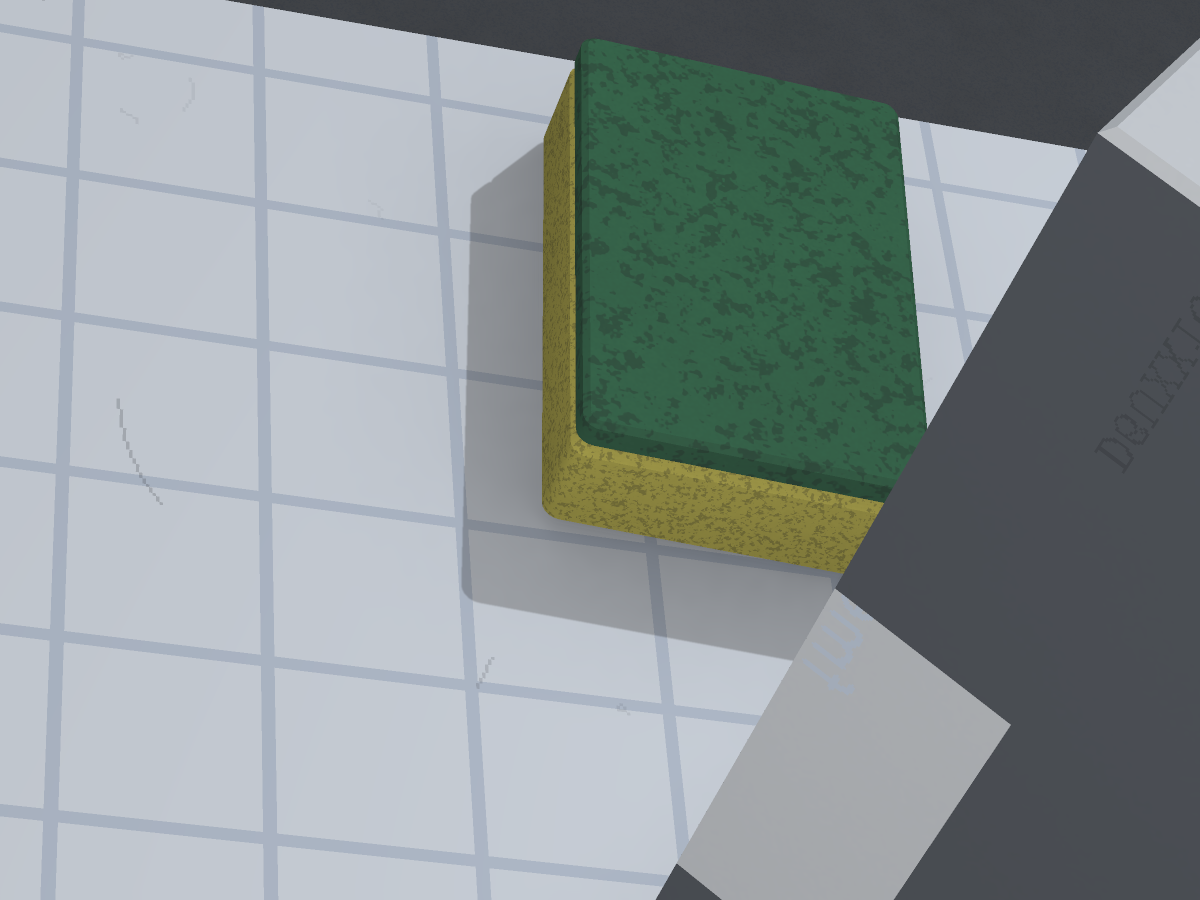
the point at column 1091, row 661/the point at column 811, row 532 farther from lens = point at column 811, row 532
depth at the sponge at column 725, row 308 (millimeters) = 569
farther of the point at column 1134, row 570 and the point at column 266, row 302 = point at column 266, row 302
